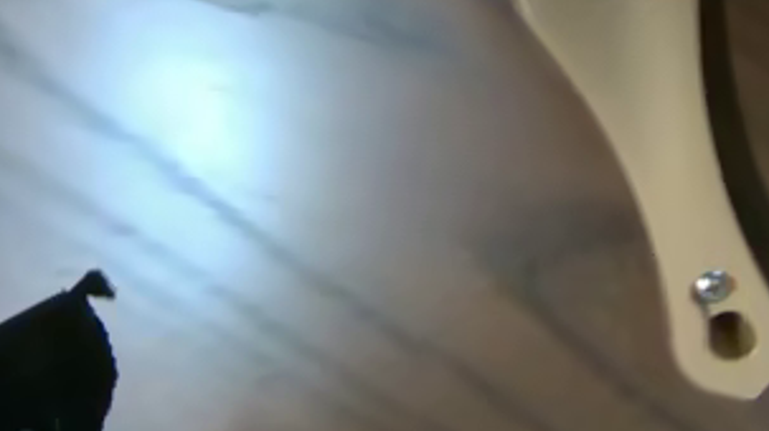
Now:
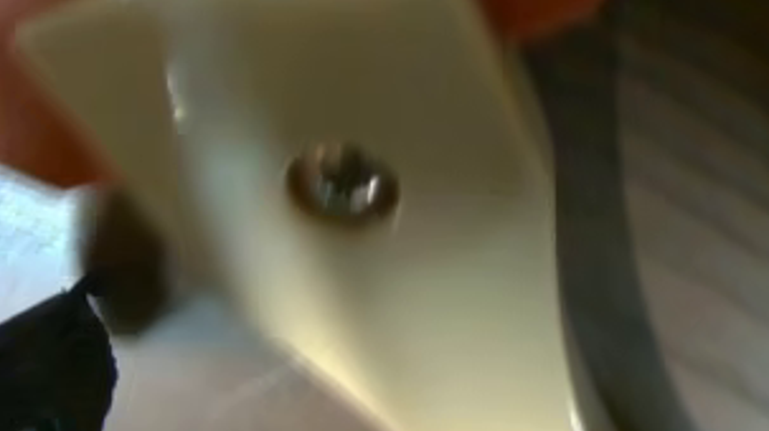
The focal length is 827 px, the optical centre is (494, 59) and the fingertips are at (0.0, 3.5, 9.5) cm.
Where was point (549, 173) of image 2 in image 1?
out of view
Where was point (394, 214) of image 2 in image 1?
out of view
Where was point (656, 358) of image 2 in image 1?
[744, 136]
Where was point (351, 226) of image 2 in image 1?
out of view
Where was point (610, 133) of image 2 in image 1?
out of view
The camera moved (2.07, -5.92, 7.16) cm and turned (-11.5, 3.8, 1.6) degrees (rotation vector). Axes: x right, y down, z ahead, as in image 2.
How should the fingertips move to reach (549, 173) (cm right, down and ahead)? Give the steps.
Same point in image 1: out of view, so can't triangulate
Depth ~ 7.5 cm
Right of the camera = (x - centre x) * depth / focal length = (549 - 494) * 7.5 / 827 = 0.5 cm
Down from the camera = (y - centre y) * depth / focal length = (173 - 59) * 7.5 / 827 = 1.0 cm
From the fingertips = (right, down, depth) - fingertips = (0.5, 1.0, 7.5) - (0.0, 3.5, 9.5) = (0.5, -2.5, -2.0) cm
Would the fingertips close on that exact spot? no
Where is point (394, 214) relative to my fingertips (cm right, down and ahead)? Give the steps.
Same point in image 1: out of view, so can't triangulate
Depth ~ 7.5 cm
Right of the camera = (x - centre x) * depth / focal length = (394 - 494) * 7.5 / 827 = -0.9 cm
Down from the camera = (y - centre y) * depth / focal length = (214 - 59) * 7.5 / 827 = 1.4 cm
From the fingertips = (right, down, depth) - fingertips = (-0.9, 1.4, 7.5) - (0.0, 3.5, 9.5) = (-0.9, -2.1, -2.0) cm
Would the fingertips close on that exact spot? no
